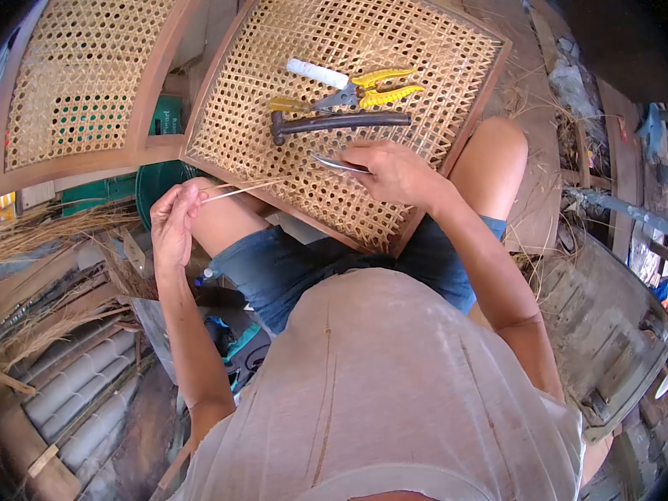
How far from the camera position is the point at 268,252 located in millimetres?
459

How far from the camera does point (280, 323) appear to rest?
1.559 ft

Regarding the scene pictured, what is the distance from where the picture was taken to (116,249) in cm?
147.7

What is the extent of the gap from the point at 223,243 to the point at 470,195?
0.439 meters

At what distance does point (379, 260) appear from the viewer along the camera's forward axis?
1.342 ft

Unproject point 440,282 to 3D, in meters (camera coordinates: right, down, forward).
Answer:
(0.181, 0.052, 0.406)

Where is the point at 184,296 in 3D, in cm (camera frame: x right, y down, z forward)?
(-21.2, 6.2, 31.6)

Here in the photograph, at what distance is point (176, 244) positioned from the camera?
27.6cm

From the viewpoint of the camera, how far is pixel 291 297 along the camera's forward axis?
470 mm

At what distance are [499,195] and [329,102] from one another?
29.7cm

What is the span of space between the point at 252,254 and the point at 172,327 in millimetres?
196

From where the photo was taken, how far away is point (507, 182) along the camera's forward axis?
30.6cm

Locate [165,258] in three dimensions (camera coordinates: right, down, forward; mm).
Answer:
(-213, 8, 275)

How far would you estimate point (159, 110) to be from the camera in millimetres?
775

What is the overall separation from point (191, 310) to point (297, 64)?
15.99 inches

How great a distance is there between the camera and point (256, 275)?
1.485ft
